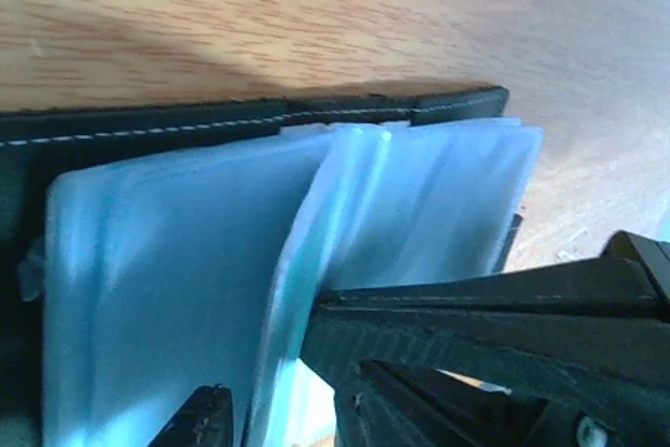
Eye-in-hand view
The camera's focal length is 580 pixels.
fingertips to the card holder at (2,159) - 5.9 centimetres.
